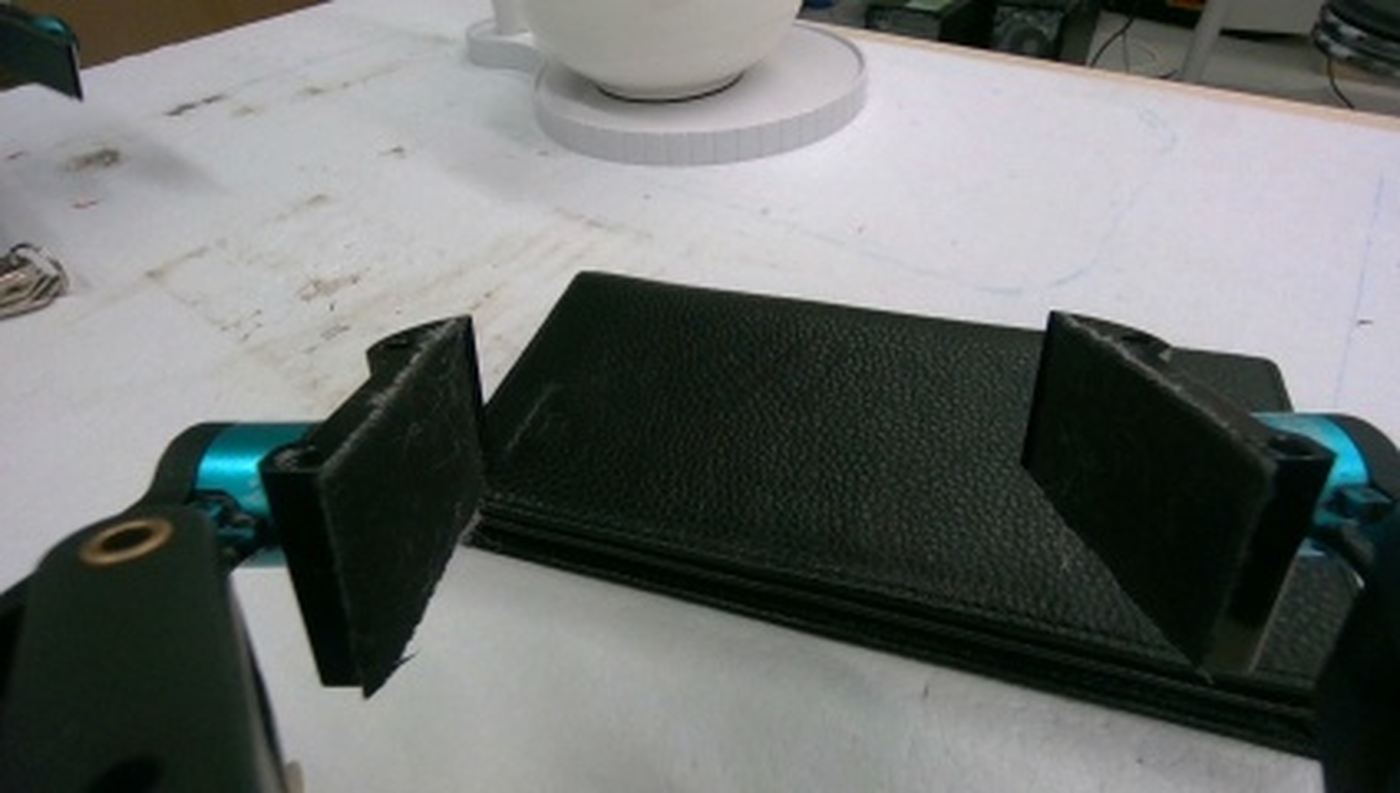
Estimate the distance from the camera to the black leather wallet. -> Maybe 158 millimeters.
